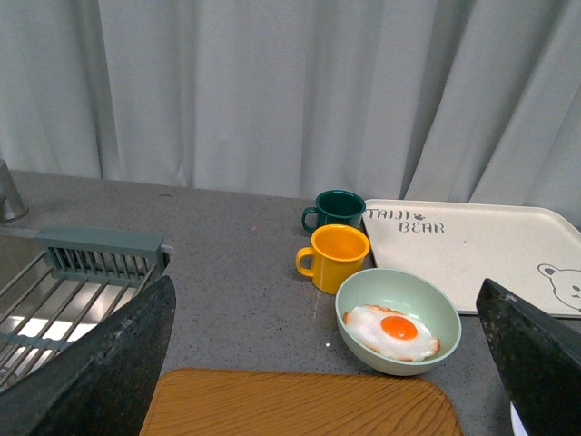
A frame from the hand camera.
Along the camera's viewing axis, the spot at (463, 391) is 0.381 m out.
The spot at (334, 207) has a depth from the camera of 0.587 m.
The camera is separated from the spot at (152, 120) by 0.640 m.
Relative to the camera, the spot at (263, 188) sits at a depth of 0.699 m.
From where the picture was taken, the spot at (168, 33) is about 0.569 m away.
